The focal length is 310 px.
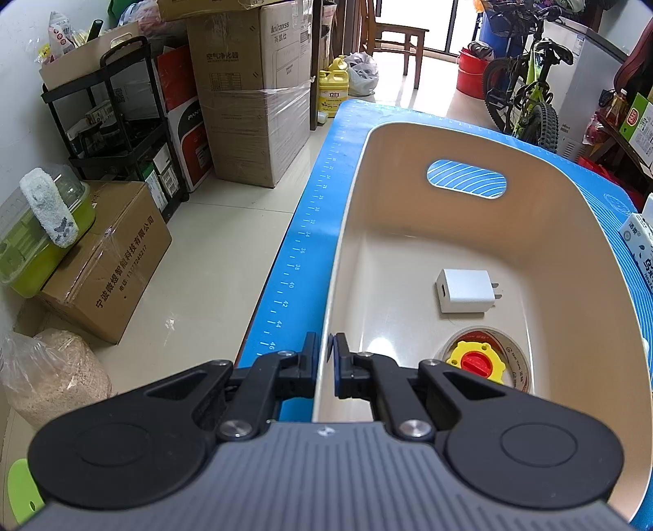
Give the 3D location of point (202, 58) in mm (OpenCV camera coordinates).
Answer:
(-352, -593, 664)

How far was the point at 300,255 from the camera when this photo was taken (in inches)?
11.13

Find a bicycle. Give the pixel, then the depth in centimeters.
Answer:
(527,94), 72.6 centimeters

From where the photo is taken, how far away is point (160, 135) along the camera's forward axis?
2.458 feet

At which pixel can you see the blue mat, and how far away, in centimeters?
(310, 229), 30.3 centimeters

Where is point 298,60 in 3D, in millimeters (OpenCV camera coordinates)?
(-93, -685, 838)

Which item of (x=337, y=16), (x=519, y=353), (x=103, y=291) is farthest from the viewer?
(x=337, y=16)

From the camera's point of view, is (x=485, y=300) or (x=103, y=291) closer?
(x=485, y=300)

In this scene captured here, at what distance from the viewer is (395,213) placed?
284 mm

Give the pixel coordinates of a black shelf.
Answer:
(110, 123)

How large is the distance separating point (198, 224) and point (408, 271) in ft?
2.686

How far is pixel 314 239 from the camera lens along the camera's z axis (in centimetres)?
29.5

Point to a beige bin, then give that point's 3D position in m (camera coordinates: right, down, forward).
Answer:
[571, 213], at (0.215, -0.047, 0.199)

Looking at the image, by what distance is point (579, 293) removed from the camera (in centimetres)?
18.3

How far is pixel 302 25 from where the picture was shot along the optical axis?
75.1 cm

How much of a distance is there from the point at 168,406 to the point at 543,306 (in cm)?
29.4

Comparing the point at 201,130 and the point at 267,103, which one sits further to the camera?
the point at 201,130

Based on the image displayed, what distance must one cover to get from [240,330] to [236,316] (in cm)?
4.0

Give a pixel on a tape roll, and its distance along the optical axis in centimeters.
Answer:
[512, 351], 21.1 centimeters

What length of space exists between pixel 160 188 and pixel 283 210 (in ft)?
1.350

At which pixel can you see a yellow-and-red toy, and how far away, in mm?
(474,362), 194 mm

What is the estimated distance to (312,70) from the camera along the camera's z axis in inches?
40.32

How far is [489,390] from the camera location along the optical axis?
68mm
